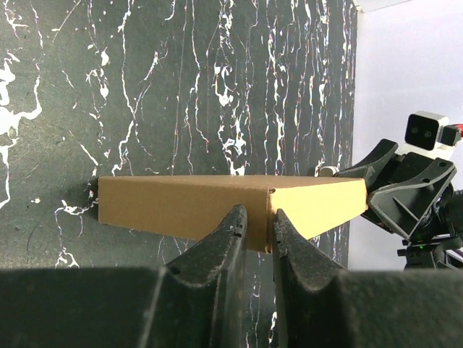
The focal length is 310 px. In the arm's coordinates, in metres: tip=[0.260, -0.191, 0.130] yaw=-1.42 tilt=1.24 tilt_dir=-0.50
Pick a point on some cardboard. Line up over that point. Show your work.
Cardboard: pixel (175, 206)
Spot straight below the gripper: (211, 210)
Gap right in the image ≈ -0.006 m
Gap up in the image ≈ 0.001 m
Image right, in the arm's axes = (cos(yaw), sin(yaw)) = (cos(-1.42), sin(-1.42)) = (0.150, -0.989)
Image up, in the arm's axes = (-sin(yaw), cos(yaw)) = (0.989, 0.150)
Move = gap right × image right + gap up × image up = -0.006 × (0.150, -0.989) + 0.001 × (0.989, 0.150) = (0.000, 0.006) m
Goal = tip + move = (0.260, -0.191) + (0.000, 0.006) = (0.260, -0.185) m
Distance to move = √(0.000² + 0.006²) = 0.006 m
Lined up already (within 0.02 m)? 0.006 < 0.02, so yes
